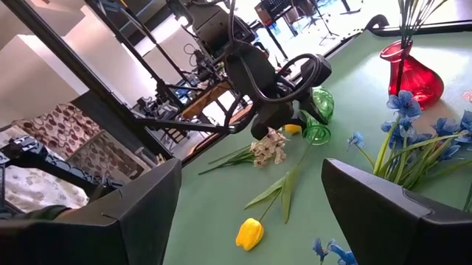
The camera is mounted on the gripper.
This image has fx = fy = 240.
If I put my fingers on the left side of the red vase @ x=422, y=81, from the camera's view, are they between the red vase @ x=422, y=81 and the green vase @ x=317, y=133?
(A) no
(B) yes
(B) yes
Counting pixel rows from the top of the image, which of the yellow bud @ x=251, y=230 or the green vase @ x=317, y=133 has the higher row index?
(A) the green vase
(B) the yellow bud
(B) the yellow bud
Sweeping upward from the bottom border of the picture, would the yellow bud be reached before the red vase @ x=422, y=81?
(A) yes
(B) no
(A) yes
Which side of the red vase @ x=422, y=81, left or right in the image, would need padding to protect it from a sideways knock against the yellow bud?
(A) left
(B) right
(A) left
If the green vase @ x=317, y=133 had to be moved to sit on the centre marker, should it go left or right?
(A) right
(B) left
(B) left
